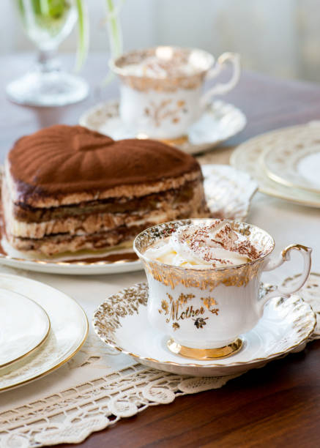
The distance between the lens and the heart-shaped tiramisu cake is 74.3 cm.
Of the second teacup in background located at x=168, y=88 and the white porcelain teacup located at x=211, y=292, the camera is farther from the second teacup in background.
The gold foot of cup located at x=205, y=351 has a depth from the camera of 58.6 cm.
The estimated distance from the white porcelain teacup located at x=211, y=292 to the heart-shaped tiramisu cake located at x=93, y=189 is 19.5 cm.
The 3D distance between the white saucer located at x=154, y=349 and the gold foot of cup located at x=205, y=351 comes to 3.1 cm.
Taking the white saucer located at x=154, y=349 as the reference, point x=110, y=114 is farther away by 48.9 cm.
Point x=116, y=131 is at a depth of 104.4 cm.
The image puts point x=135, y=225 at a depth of 77.2 cm.
